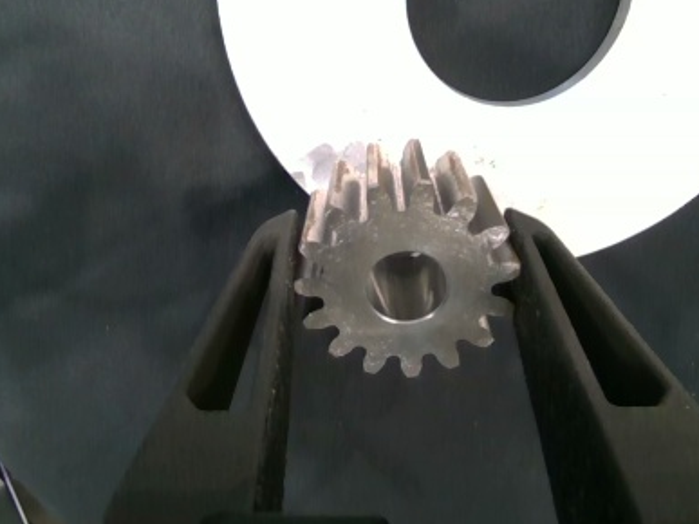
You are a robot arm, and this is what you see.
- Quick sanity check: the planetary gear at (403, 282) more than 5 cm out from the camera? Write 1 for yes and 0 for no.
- 1
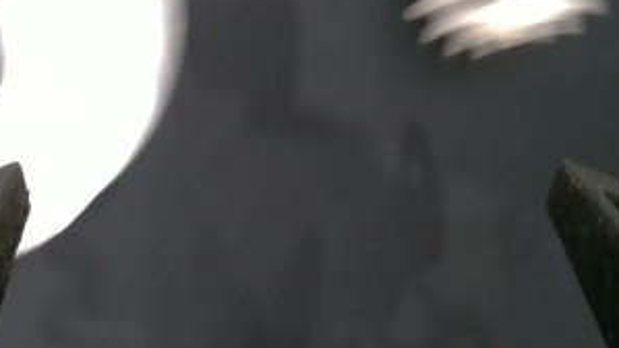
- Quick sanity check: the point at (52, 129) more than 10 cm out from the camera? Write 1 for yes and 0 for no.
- 1
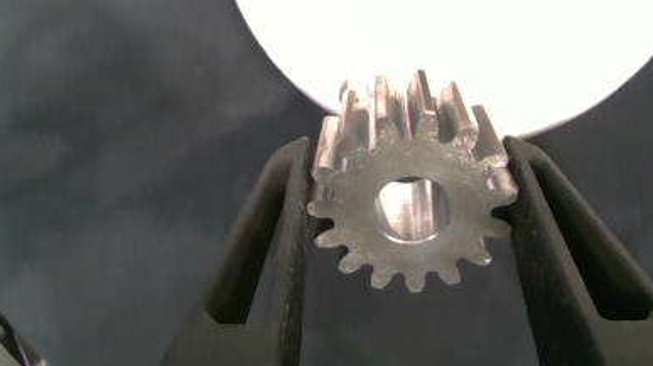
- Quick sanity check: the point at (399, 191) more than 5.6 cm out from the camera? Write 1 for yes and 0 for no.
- 1
